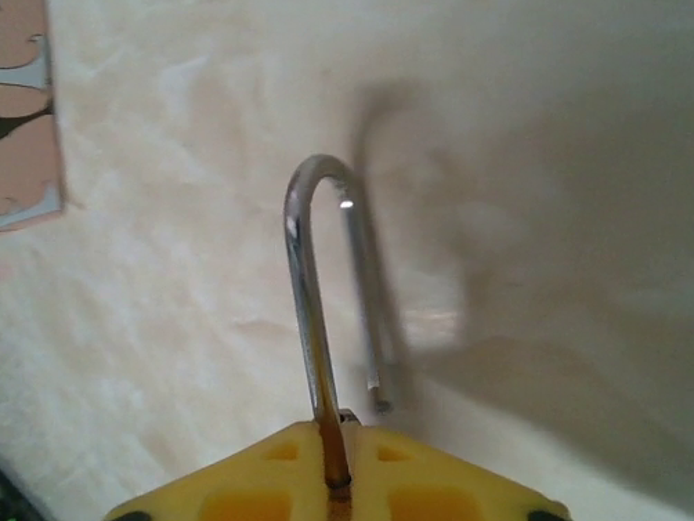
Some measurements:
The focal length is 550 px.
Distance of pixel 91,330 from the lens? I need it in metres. approx. 0.222 meters
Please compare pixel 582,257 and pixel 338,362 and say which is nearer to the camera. pixel 582,257
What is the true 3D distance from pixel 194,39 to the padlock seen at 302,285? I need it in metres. approx. 0.067 meters
